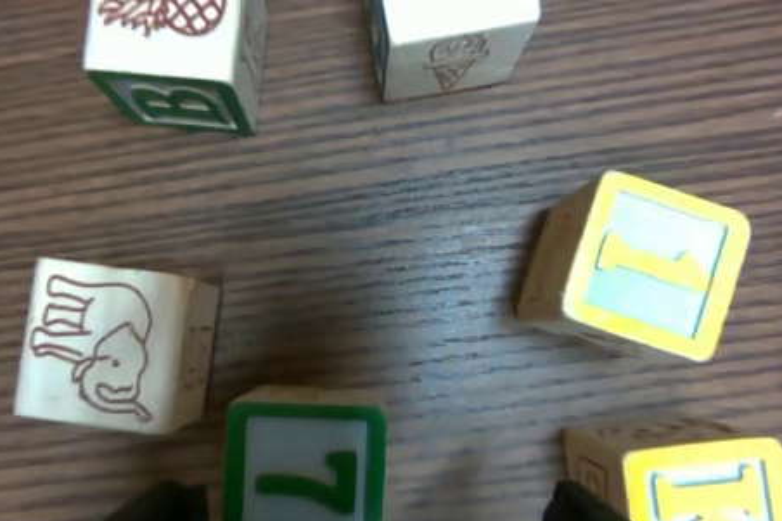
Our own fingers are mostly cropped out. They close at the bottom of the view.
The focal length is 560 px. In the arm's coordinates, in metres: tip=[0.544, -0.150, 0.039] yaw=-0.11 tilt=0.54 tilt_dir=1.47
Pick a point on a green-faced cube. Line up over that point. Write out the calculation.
Green-faced cube: pixel (303, 475)
Where the gripper would land: (350, 500)
Gap right in the picture ≈ -0.009 m
Gap up in the picture ≈ 0.004 m
Picture right, in the arm's axes = (cos(yaw), sin(yaw)) = (cos(-0.11), sin(-0.11)) = (0.994, -0.110)
Picture up, in the arm's axes = (-sin(yaw), cos(yaw)) = (0.110, 0.994)
Move = gap right × picture right + gap up × picture up = -0.009 × (0.994, -0.110) + 0.004 × (0.110, 0.994) = (-0.009, 0.005) m
Target = tip + move = (0.544, -0.150) + (-0.009, 0.005) = (0.535, -0.145) m
Length of the move = √((-0.009)² + 0.005²) = 0.010 m
Lined up to begin with (within 0.02 m)? 0.010 < 0.02, so yes
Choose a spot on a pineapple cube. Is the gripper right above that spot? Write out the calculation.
Pineapple cube: pixel (175, 63)
Where the gripper would land: (350, 500)
Gap right in the picture ≈ -0.034 m
Gap up in the picture ≈ 0.083 m
Picture right, in the arm's axes = (cos(yaw), sin(yaw)) = (cos(-0.11), sin(-0.11)) = (0.994, -0.110)
Picture up, in the arm's axes = (-sin(yaw), cos(yaw)) = (0.110, 0.994)
Move = gap right × picture right + gap up × picture up = -0.034 × (0.994, -0.110) + 0.083 × (0.110, 0.994) = (-0.025, 0.086) m
Target = tip + move = (0.544, -0.150) + (-0.025, 0.086) = (0.519, -0.064) m
Length of the move = √((-0.025)² + 0.086²) = 0.090 m
Lined up (within 0.02 m)? 0.090 ≥ 0.02, so no
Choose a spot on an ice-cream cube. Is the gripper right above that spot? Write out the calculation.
Ice-cream cube: pixel (452, 42)
Where the gripper would land: (350, 500)
Gap right in the picture ≈ 0.019 m
Gap up in the picture ≈ 0.089 m
Picture right, in the arm's axes = (cos(yaw), sin(yaw)) = (cos(-0.11), sin(-0.11)) = (0.994, -0.110)
Picture up, in the arm's axes = (-sin(yaw), cos(yaw)) = (0.110, 0.994)
Move = gap right × picture right + gap up × picture up = 0.019 × (0.994, -0.110) + 0.089 × (0.110, 0.994) = (0.029, 0.086) m
Target = tip + move = (0.544, -0.150) + (0.029, 0.086) = (0.573, -0.064) m
Length of the move = √(0.029² + 0.086²) = 0.091 m
Lined up (within 0.02 m)? 0.091 ≥ 0.02, so no
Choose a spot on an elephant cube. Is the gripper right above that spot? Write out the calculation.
Elephant cube: pixel (111, 340)
Where the gripper would land: (350, 500)
Gap right in the picture ≈ -0.045 m
Gap up in the picture ≈ 0.028 m
Picture right, in the arm's axes = (cos(yaw), sin(yaw)) = (cos(-0.11), sin(-0.11)) = (0.994, -0.110)
Picture up, in the arm's axes = (-sin(yaw), cos(yaw)) = (0.110, 0.994)
Move = gap right × picture right + gap up × picture up = -0.045 × (0.994, -0.110) + 0.028 × (0.110, 0.994) = (-0.042, 0.033) m
Target = tip + move = (0.544, -0.150) + (-0.042, 0.033) = (0.502, -0.117) m
Length of the move = √((-0.042)² + 0.033²) = 0.053 m
Lined up (within 0.02 m)? 0.053 ≥ 0.02, so no
